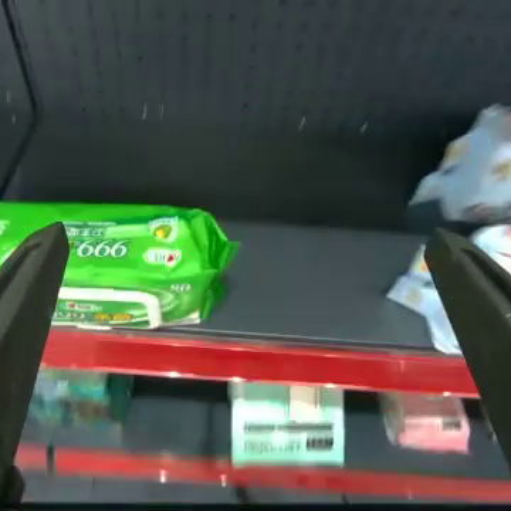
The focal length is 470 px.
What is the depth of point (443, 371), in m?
0.41
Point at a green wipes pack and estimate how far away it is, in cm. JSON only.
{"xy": [87, 263], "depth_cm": 33.3}
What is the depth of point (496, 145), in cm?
43.4
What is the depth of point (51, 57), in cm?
53.8
